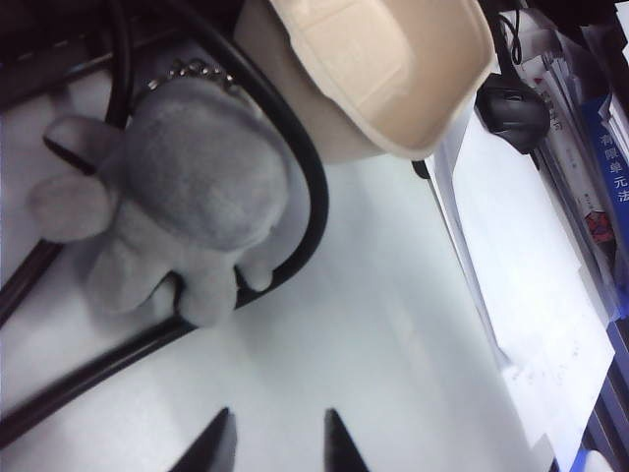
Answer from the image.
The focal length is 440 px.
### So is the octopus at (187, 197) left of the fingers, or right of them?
Left

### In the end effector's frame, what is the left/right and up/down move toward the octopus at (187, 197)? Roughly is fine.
3 cm to the left, 3 cm up

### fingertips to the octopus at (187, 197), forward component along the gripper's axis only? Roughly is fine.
5 cm

